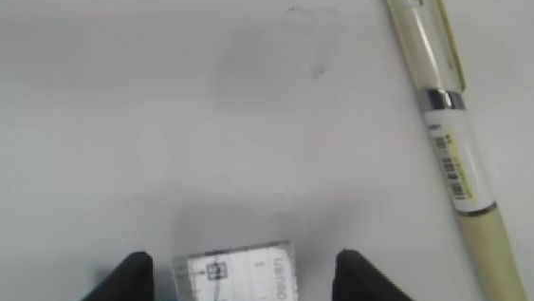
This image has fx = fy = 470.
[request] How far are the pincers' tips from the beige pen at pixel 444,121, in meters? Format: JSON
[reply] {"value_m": 0.075}
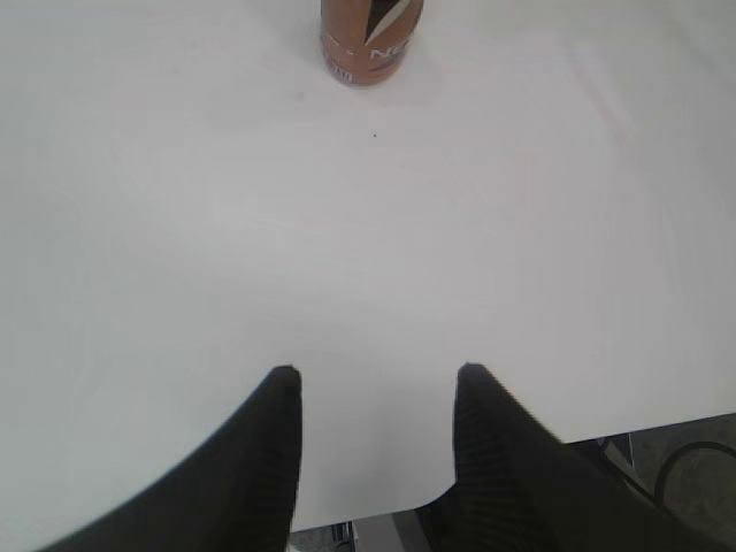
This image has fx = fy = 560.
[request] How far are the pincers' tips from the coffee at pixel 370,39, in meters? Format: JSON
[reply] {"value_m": 0.240}
